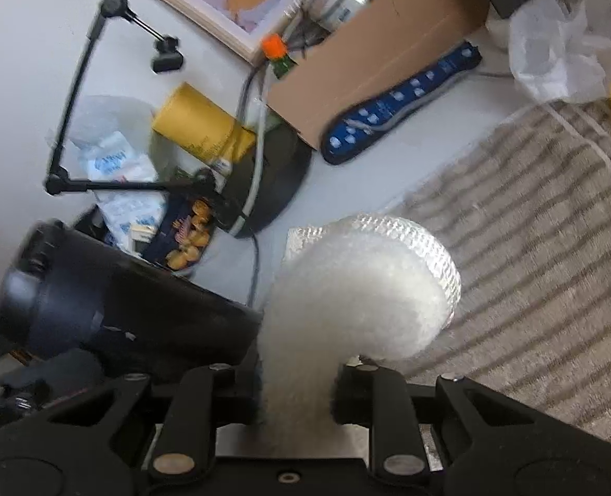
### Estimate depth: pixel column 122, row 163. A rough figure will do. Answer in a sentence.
Its depth is about 17 in.

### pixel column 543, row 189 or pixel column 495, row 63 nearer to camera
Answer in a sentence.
Pixel column 543, row 189 is nearer.

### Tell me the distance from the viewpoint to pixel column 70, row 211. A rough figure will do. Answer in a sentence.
Its depth is about 27 in.

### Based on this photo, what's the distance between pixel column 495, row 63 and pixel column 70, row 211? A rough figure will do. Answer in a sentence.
That's roughly 30 in.

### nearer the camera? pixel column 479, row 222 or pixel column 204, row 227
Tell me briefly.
Pixel column 479, row 222, I think.

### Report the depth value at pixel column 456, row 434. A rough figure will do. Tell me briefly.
About 3 in.

